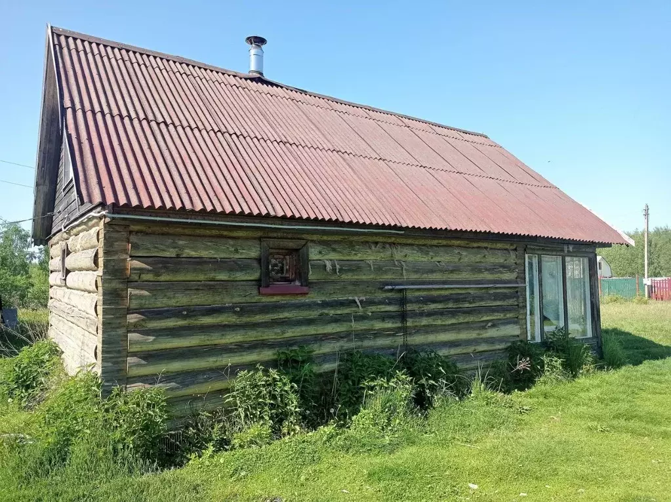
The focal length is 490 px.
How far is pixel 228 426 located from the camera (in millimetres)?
5922

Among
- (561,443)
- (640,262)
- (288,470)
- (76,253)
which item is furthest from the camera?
(640,262)

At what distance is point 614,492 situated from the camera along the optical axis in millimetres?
4930

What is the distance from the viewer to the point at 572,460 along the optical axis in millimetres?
5742

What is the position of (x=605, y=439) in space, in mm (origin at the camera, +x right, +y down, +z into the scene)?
(3632, 2536, 6551)

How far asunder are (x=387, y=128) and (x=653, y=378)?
8011 mm

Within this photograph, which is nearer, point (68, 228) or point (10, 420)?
point (10, 420)

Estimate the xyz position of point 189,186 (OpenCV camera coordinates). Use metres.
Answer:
(-1.87, -0.83, 6.23)

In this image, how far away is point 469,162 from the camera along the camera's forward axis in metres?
12.4

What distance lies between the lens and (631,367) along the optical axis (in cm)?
1108

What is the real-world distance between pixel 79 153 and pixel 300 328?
3.62 meters

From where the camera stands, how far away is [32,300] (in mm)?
22109

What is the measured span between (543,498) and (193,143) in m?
6.30

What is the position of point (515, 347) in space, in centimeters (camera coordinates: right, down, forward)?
(358, 192, 970)

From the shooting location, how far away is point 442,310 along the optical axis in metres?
8.73

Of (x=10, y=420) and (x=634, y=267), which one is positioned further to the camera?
(x=634, y=267)

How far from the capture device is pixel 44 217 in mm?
10414

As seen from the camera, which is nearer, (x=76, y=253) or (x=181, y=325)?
(x=181, y=325)

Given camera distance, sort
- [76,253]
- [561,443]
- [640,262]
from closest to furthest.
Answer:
[561,443] → [76,253] → [640,262]

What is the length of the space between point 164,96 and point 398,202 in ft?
14.2

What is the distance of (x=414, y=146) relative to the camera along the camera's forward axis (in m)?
11.6

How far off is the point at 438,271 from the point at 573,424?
123 inches

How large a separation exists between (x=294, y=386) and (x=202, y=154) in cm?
354
